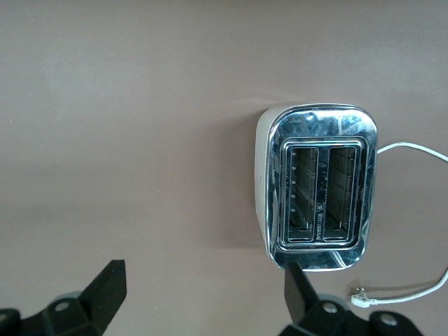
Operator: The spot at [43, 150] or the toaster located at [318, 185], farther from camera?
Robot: The spot at [43, 150].
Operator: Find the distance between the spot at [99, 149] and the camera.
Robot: 548 mm.
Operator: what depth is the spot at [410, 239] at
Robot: 592 mm.
